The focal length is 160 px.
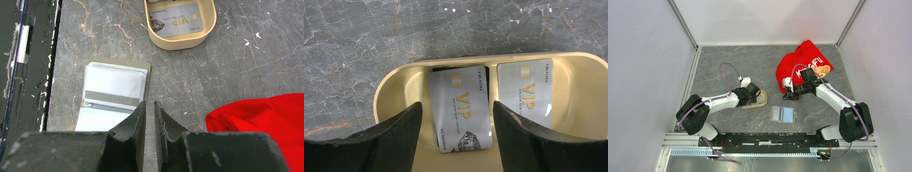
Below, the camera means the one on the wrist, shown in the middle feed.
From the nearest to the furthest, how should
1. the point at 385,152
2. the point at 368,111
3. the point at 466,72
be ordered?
the point at 385,152, the point at 466,72, the point at 368,111

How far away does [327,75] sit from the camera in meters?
0.16

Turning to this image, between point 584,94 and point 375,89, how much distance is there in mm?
202

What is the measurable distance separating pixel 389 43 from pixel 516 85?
130 mm

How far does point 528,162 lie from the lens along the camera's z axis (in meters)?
0.07

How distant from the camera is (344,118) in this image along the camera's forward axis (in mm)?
171

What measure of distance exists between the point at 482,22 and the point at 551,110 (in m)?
0.11

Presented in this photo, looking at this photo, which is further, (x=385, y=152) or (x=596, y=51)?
(x=596, y=51)

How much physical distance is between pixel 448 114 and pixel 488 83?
5.0cm

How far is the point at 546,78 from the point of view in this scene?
0.15 meters

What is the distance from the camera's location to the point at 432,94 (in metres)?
0.15

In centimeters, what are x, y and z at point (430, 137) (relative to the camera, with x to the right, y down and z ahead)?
(-2.7, 5.6, 16.9)

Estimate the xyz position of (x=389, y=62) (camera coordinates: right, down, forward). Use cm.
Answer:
(-6.6, -2.4, 15.6)

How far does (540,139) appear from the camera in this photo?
0.06 metres

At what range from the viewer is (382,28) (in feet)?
0.49

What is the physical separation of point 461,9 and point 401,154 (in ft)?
0.42

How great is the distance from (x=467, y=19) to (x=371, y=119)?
14.4 cm

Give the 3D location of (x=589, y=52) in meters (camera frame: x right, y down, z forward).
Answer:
(0.132, -0.033, 0.151)

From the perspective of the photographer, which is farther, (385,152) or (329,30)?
(329,30)

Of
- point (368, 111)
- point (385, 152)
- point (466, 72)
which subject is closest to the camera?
point (385, 152)

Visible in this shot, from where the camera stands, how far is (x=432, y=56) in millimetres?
154

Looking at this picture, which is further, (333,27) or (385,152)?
(333,27)

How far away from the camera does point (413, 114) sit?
0.12m
